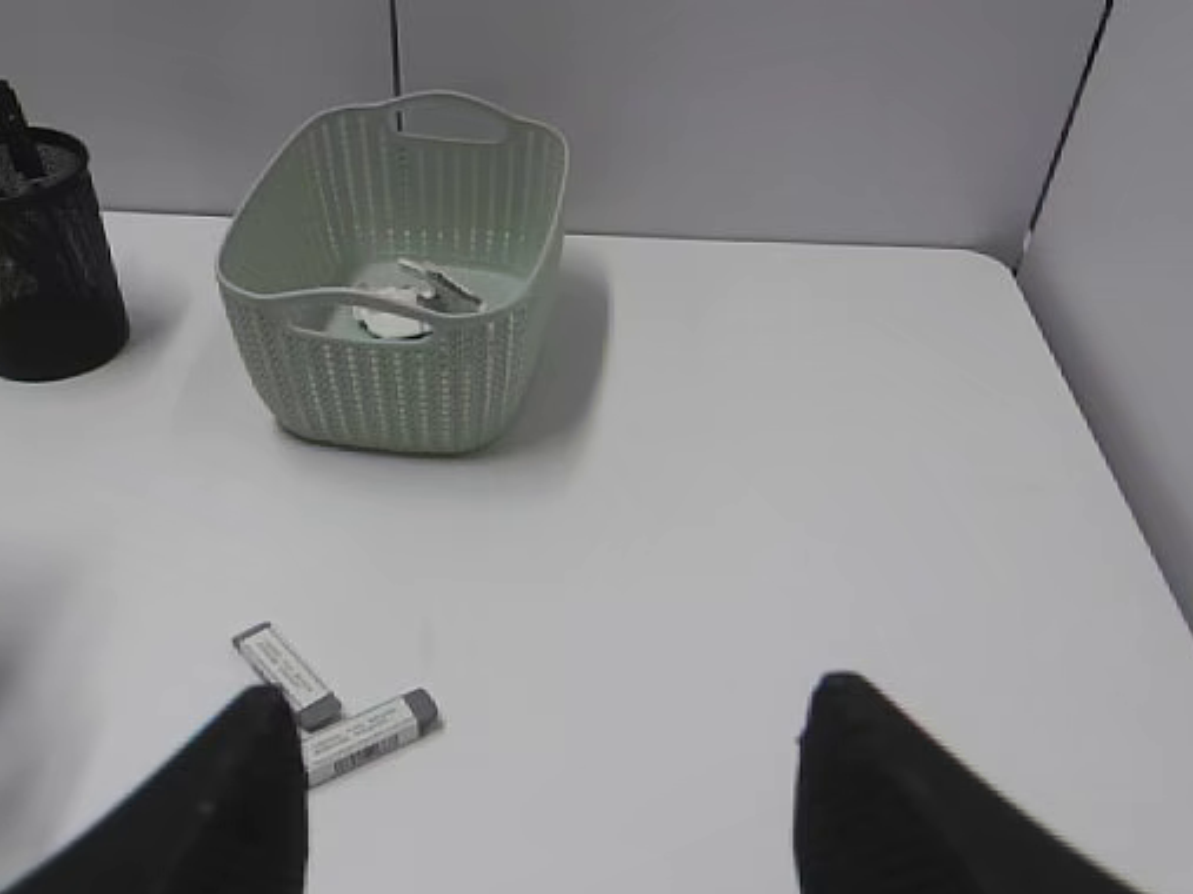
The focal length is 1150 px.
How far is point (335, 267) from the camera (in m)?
0.66
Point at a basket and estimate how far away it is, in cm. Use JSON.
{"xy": [363, 194], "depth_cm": 66.2}
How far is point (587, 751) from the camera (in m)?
0.44
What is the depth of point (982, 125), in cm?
68.4
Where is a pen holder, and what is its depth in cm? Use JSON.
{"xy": [24, 248], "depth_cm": 55.0}
